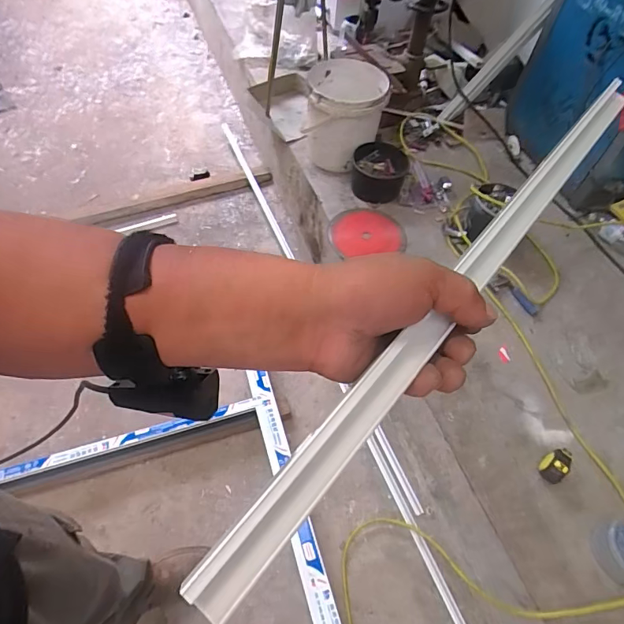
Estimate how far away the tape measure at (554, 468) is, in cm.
87.4
